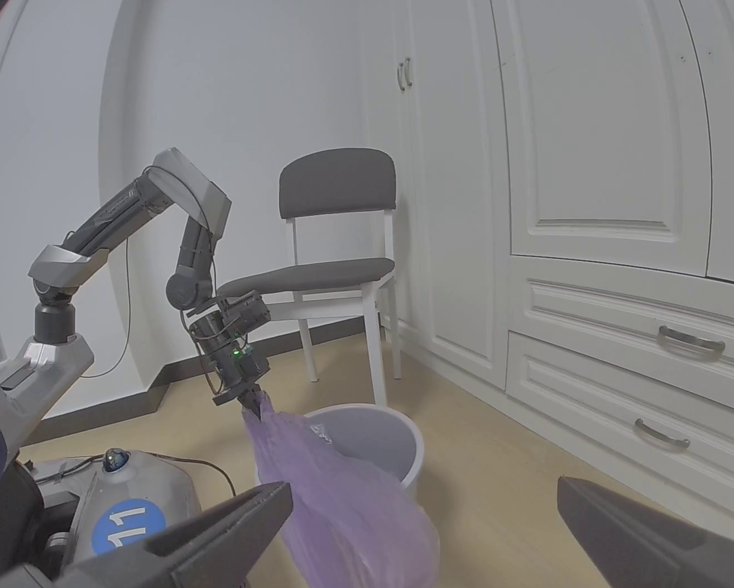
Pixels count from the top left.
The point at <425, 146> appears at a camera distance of 33.3 in.
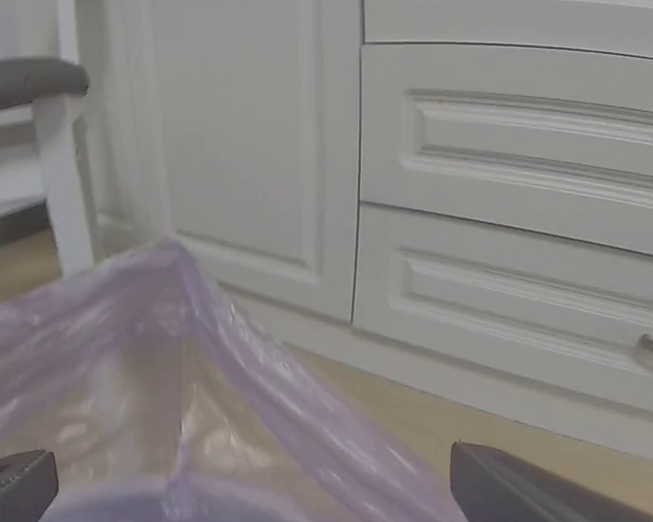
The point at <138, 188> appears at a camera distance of 27.8 in.
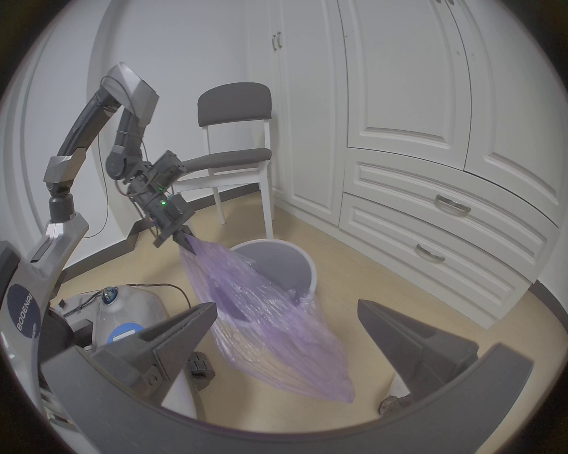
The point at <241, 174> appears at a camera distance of 18.6 in.
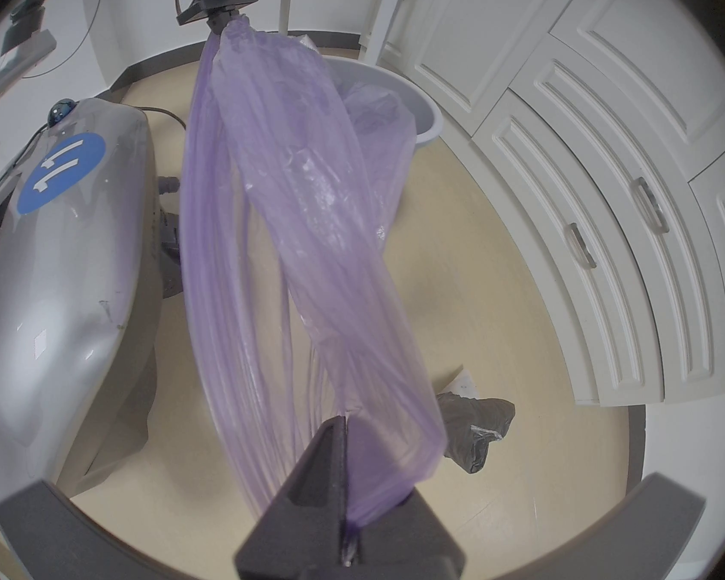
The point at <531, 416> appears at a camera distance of 15.3 in.
